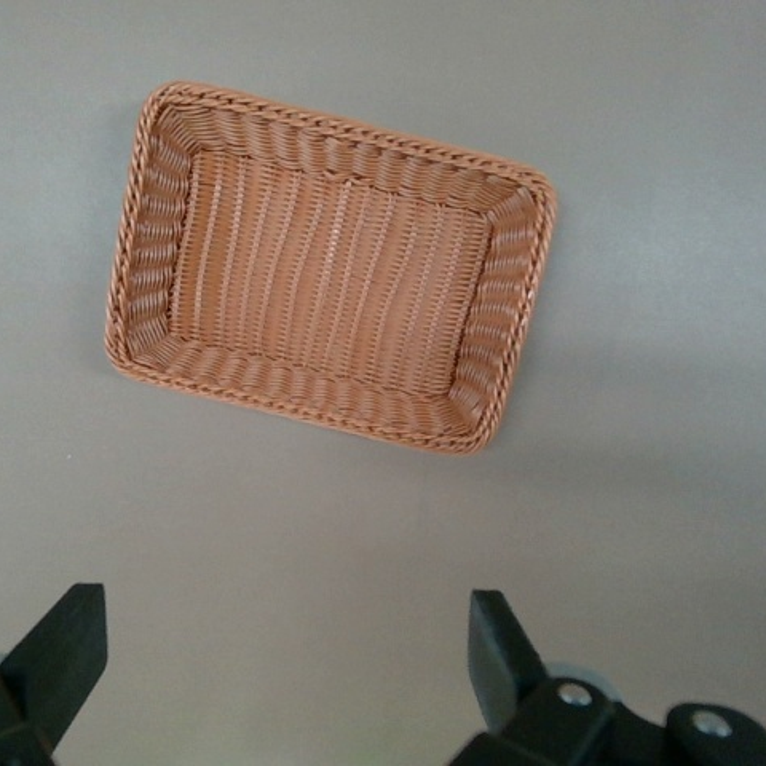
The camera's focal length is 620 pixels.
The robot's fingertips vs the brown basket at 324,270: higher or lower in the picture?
lower
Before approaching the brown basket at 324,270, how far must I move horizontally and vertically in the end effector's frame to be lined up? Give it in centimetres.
right by 0.7 and up by 13.6
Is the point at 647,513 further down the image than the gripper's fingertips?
no
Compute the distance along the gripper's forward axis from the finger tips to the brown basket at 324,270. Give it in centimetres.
41.6
